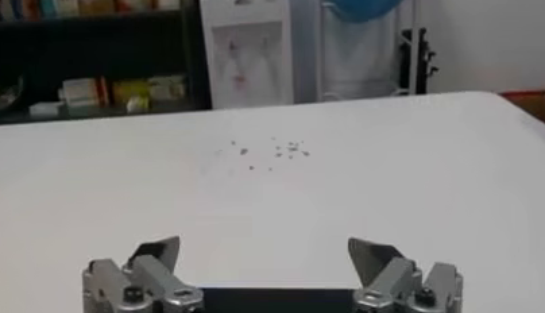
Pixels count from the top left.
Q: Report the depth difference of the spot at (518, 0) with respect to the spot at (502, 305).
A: ~1.53 m
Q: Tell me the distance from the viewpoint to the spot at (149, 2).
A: ~1.70 m
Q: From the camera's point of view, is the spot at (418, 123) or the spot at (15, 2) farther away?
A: the spot at (15, 2)
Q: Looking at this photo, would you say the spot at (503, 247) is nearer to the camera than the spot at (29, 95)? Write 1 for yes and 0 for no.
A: 1
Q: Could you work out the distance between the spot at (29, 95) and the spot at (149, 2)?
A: ~0.74 m
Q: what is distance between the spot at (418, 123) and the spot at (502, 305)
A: ~0.29 m
